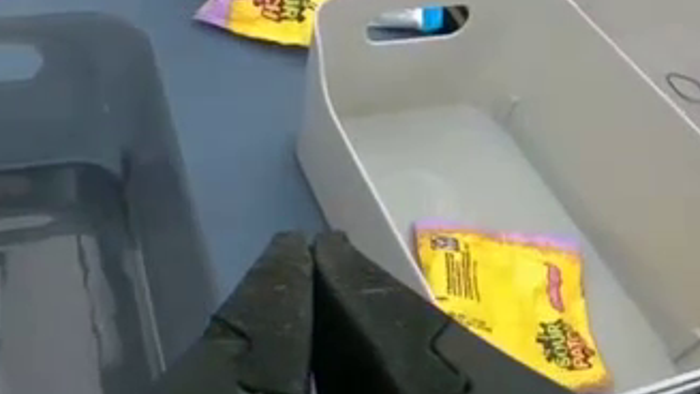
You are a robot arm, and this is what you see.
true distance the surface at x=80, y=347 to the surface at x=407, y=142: 194 mm
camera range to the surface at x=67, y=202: 292 mm
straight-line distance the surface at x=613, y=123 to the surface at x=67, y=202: 247 mm
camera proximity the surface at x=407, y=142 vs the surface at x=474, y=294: the surface at x=474, y=294
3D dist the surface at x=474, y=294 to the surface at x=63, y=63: 197 mm
